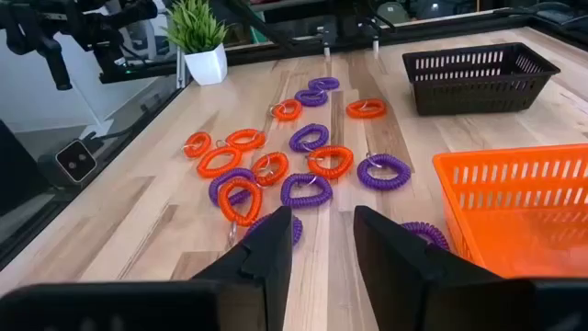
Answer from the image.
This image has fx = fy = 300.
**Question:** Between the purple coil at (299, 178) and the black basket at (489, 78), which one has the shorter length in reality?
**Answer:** the purple coil

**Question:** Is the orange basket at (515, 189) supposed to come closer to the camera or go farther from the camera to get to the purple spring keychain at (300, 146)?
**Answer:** farther

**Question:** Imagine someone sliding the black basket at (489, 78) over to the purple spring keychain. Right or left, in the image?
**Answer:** left

